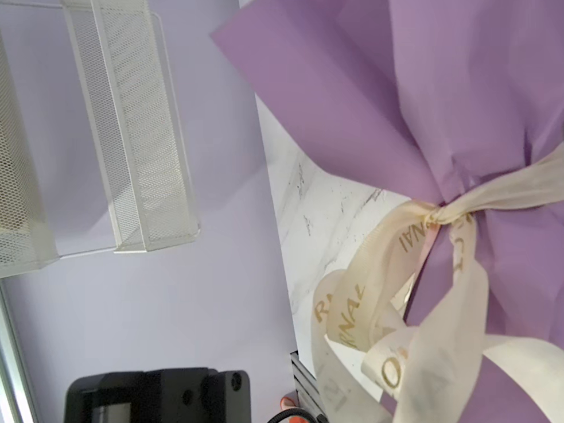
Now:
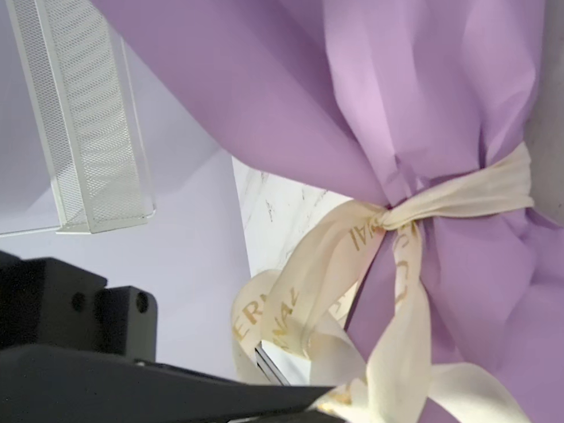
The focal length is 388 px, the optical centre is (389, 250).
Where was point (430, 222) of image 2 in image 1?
[482, 214]
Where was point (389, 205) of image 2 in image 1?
[443, 202]
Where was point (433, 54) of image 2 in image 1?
[486, 66]
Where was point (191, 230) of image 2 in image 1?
[232, 248]
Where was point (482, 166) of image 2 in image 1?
[527, 163]
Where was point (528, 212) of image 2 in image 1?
out of view
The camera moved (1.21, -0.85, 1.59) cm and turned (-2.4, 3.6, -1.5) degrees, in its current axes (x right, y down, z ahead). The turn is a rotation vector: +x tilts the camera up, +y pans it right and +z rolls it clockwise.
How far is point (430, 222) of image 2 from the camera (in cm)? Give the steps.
In image 1: (482, 214)
Lens distortion: small
With the camera's turn undone = (482, 214) rotated by (2.4, -3.6, 1.5) degrees = (458, 200)
Shift in x = 458 - 430 = 28 px
Pixels from centre = 458 - 389 = 69 px
Depth = (focal length * move right - pixels from centre * move ahead) / shift = (388 * 1.21 - 69 * 1.59) / 28 = (469.48 - 109.71) / 28 = 359.77 / 28 = 12.8 cm
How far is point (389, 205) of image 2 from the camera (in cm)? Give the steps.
In image 1: (443, 202)
Lens distortion: small
With the camera's turn undone = (443, 202) rotated by (2.4, -3.6, 1.5) degrees = (420, 187)
Shift in x = 420 - 389 = 31 px
Pixels from centre = 420 - 389 = 31 px
Depth = (focal length * move right - pixels from centre * move ahead) / shift = (388 * 1.21 - 31 * 1.59) / 31 = (469.48 - 49.29) / 31 = 420.19 / 31 = 13.6 cm
